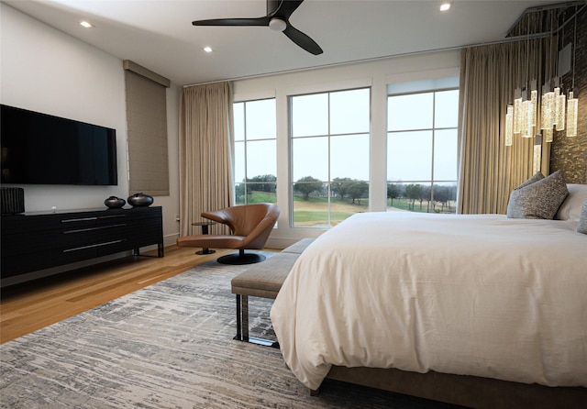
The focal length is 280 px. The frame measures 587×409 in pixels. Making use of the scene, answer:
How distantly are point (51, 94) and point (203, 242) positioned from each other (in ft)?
8.14

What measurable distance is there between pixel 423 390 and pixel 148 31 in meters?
4.25

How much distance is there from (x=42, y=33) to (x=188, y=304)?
3.52 metres

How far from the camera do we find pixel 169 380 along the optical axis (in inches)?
57.9

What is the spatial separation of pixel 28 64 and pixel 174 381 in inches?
147

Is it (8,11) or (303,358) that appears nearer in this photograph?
(303,358)

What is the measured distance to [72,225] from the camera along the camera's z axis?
299 centimetres

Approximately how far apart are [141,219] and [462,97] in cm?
473

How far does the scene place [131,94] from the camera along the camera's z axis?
14.0ft

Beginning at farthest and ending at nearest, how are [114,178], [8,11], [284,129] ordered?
[284,129] > [114,178] > [8,11]

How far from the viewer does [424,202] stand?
172 inches

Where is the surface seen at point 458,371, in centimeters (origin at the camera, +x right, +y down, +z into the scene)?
(63, 64, 107)

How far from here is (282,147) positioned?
478 cm

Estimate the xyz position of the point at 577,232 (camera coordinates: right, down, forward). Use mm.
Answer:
(1472, 145, 1441)

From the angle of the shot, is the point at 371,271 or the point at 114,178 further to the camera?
the point at 114,178

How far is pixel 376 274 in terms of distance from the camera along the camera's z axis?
1.15 meters

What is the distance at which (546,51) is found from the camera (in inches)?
135

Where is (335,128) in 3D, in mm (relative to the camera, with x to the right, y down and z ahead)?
(709, -1286, 4727)

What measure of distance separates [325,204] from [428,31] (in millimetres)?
3008

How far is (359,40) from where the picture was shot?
11.8 ft

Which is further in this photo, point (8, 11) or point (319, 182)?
point (319, 182)

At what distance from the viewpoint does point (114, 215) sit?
3.45 metres

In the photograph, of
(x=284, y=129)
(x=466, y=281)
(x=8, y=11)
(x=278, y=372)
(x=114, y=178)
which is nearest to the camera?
(x=466, y=281)
